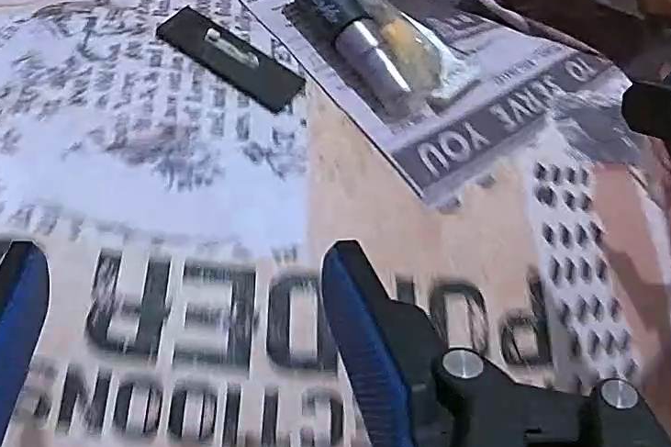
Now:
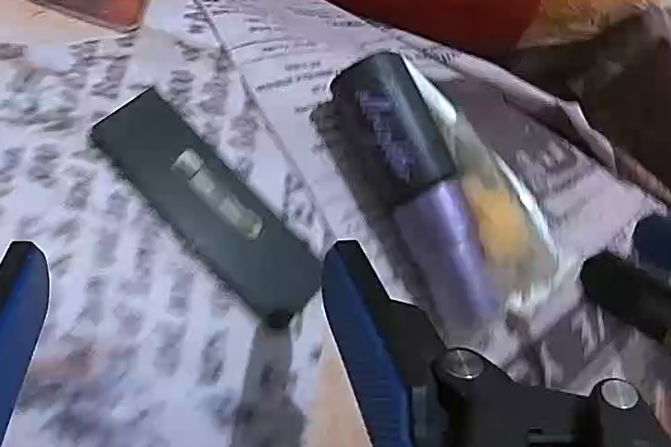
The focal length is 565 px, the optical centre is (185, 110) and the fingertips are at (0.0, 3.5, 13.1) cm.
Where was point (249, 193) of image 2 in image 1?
[250, 47]
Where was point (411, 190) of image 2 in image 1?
[340, 27]
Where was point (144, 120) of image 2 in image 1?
[185, 22]
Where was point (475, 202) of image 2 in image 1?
[385, 32]
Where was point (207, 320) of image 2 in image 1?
[237, 109]
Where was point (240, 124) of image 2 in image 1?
[240, 19]
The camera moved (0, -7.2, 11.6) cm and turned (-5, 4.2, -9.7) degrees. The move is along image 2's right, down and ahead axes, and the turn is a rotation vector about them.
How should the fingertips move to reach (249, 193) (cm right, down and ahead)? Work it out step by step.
In image 1: (250, 47)
Lens distortion: small
Without the rotation = (250, 47) rotated by (5, -4.2, 9.7) degrees = (223, 6)
Parallax in y = 6 - 193 = -187 px
Pixels from centre = 6 - 110 = -104 px
Depth = (focal length * move down - pixels from centre * move ahead) / parallax = (565 * (-7.2) - (-104) * 11.6) / (-187) = (-4068 - (-1206.4)) / (-187) = -2861.6 / (-187) = 15.3 cm
Right of the camera = (x - centre x) * depth / focal length = (249 - 185) * 15.3 / 565 = 1.7 cm
Down from the camera = (y - centre y) * depth / focal length = (193 - 110) * 15.3 / 565 = 2.2 cm
Offset = (right, down, depth) - fingertips = (1.7, 2.2, 15.3) - (0.0, 3.5, 13.1) = (1.7, -1.3, 2.2) cm
Between the fingers? no
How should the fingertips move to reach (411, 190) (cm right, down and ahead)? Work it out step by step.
In image 1: (340, 27)
Lens distortion: large, but it has little effect on this depth
Without the rotation = (340, 27) rotated by (5, -4.2, 9.7) degrees = (314, 2)
Parallax in y = 2 - 190 = -188 px
Pixels from centre = 2 - 110 = -108 px
Depth = (focal length * move down - pixels from centre * move ahead) / parallax = (565 * (-7.2) - (-108) * 11.6) / (-188) = (-4068 - (-1252.8)) / (-188) = -2815.2 / (-188) = 15.0 cm
Right of the camera ~ 6.4 cm
Down from the camera ~ 2.3 cm
Offset = (right, down, depth) - fingertips = (6.4, 2.3, 15.0) - (0.0, 3.5, 13.1) = (6.4, -1.2, 1.9) cm
Between the fingers? no
